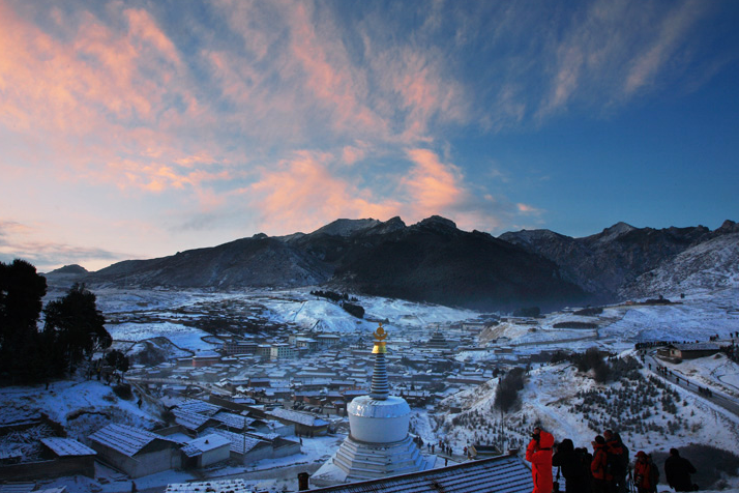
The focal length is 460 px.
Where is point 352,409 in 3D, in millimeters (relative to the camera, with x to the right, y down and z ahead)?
(-564, 5223, 14791)

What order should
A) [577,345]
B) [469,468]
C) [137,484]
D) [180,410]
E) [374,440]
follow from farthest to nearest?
[577,345] > [180,410] > [137,484] > [374,440] > [469,468]

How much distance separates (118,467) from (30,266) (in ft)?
58.9

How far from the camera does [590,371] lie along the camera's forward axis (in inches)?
1224

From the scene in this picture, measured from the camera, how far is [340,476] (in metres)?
13.9

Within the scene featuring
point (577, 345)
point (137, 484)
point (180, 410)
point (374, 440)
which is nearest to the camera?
point (374, 440)

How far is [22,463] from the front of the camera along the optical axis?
658 inches

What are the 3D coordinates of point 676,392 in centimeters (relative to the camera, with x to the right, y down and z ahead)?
(1629, 778, 2516)

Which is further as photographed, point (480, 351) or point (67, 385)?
point (480, 351)

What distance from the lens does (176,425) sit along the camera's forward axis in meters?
24.8

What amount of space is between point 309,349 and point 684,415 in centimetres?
5264

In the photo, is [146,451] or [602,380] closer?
[146,451]

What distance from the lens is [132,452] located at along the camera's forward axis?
19.0m

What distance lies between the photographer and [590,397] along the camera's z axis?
2706cm

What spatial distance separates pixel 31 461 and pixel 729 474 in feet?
82.8

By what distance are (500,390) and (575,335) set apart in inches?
1608

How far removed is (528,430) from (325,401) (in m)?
16.4

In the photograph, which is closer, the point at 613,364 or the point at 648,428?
the point at 648,428

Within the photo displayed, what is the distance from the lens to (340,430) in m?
29.3

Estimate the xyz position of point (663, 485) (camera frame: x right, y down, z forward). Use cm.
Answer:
(991, 808, 1598)

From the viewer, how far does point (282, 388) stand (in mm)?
41184

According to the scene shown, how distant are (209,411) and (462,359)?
38069 mm

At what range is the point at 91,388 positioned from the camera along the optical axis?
24531 millimetres
